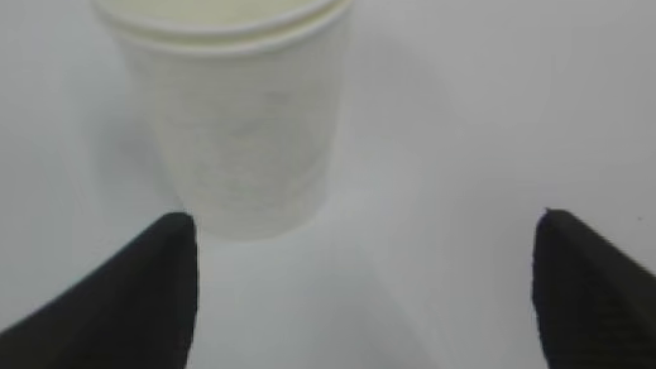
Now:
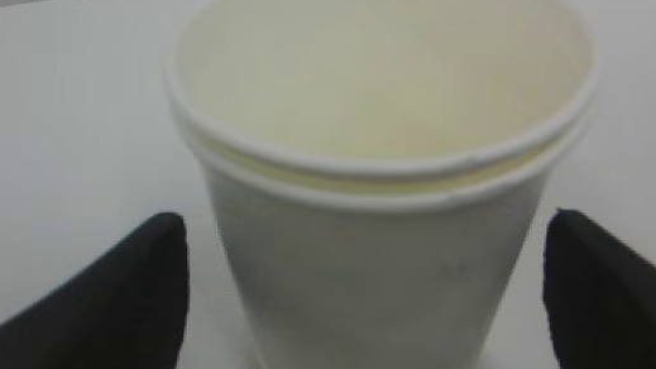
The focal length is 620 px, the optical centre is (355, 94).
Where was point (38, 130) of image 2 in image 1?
[2, 47]
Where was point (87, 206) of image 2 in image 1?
[49, 97]
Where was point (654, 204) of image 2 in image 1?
[469, 74]
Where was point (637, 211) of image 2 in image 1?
[456, 79]
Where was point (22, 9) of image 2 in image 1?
out of view
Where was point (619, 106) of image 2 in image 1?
[461, 9]
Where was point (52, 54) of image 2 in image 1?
out of view
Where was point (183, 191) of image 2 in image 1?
[122, 84]
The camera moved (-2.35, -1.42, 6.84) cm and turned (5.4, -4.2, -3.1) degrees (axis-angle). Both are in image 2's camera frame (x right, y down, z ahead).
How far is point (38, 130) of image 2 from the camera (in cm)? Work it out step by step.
Match in image 1: (2, 47)
Lens distortion: small
Corrected for the turn = (2, 47) rotated by (-5.4, 4.2, 3.1) degrees = (62, 89)
Parallax in y = 89 − 130 = -41 px
Pixels from centre = 89 − 94 = -5 px
Depth = (focal length × move down − pixels from centre × move ahead) ÷ parallax = (620 × (-1.42) − (-5) × 6.84) ÷ (-41) = (-880.4 − (-34.2)) ÷ (-41) = -846.2 ÷ (-41) = 20.6 cm
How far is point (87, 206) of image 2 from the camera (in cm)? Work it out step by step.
Match in image 1: (49, 97)
Lens distortion: small
Corrected for the turn = (49, 97) rotated by (-5.4, 4.2, 3.1) degrees = (101, 140)
Parallax in y = 140 − 206 = -66 px
Pixels from centre = 140 − 94 = 46 px
Depth = (focal length × move down − pixels from centre × move ahead) ÷ parallax = (620 × (-1.42) − 46 × 6.84) ÷ (-66) = (-880.4 − 314.64) ÷ (-66) = -1195.04 ÷ (-66) = 18.1 cm
